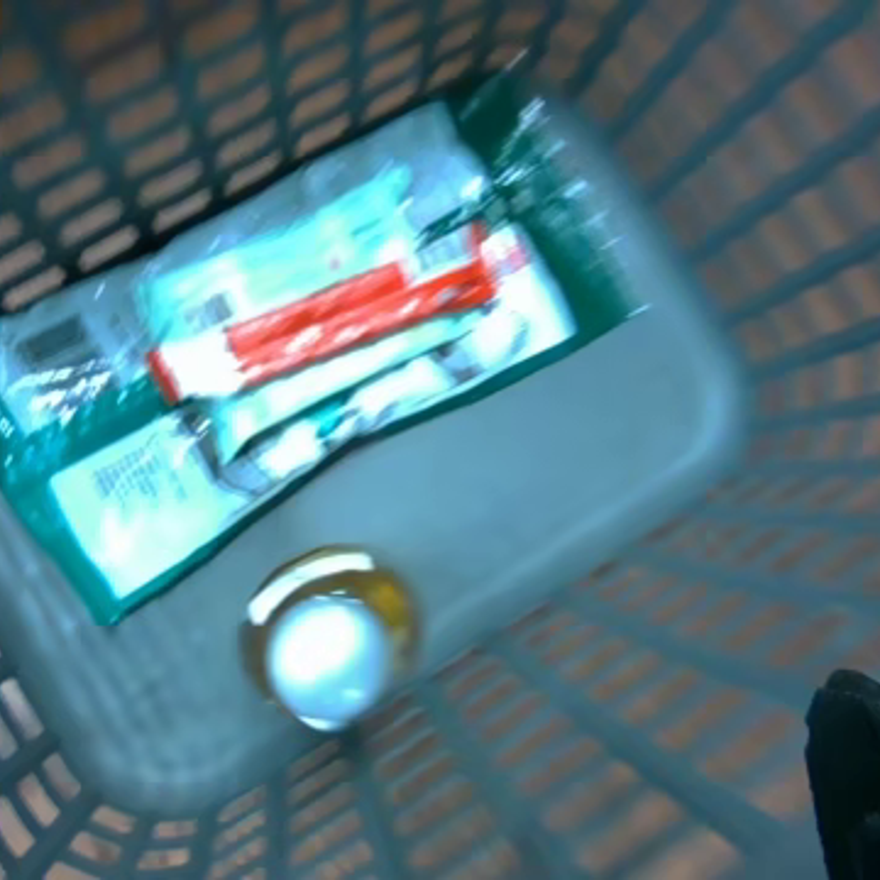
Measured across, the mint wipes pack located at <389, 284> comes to 11.6 cm.
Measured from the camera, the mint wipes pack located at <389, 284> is 34.4 cm away.
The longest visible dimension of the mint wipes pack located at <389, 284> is 30.4 cm.
